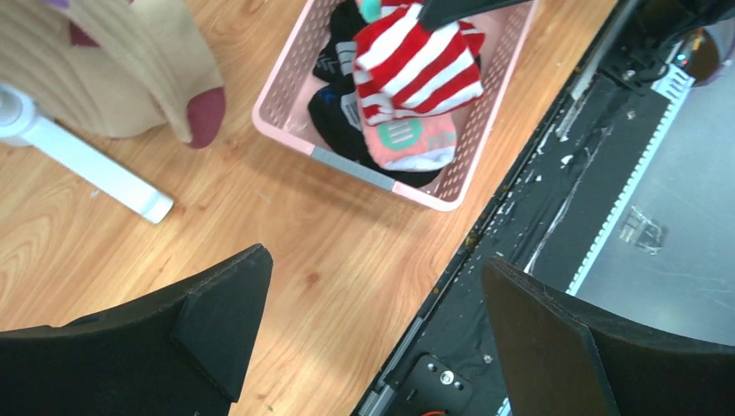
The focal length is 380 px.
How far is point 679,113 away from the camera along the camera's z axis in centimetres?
47.9

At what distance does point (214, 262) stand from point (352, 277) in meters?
0.147

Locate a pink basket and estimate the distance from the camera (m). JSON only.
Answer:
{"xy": [290, 82], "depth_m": 0.390}

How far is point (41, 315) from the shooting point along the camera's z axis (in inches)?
14.62

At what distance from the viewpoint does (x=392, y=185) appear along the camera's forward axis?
34.2 cm

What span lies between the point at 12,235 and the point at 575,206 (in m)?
0.614

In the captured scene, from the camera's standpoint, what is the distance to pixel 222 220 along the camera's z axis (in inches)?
15.82

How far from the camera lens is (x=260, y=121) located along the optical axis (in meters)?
0.334

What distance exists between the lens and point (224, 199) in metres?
0.405

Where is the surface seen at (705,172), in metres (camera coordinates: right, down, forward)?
(0.423, -0.050, 0.472)

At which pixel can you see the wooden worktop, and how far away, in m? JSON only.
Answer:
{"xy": [286, 216], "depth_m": 0.410}

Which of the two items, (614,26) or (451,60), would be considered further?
(614,26)

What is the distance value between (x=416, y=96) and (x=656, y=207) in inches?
14.50

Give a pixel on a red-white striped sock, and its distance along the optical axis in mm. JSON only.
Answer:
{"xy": [416, 66], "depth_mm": 273}

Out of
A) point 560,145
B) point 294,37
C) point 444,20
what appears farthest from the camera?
point 560,145

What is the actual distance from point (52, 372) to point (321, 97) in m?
0.369

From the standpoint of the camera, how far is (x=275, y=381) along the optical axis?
0.388 meters

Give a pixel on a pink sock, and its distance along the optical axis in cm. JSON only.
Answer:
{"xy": [407, 139], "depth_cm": 38.8}

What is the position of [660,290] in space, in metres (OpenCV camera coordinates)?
(0.345, 0.095, 0.446)

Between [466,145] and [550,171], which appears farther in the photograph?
[550,171]

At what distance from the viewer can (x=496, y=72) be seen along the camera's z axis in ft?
1.311
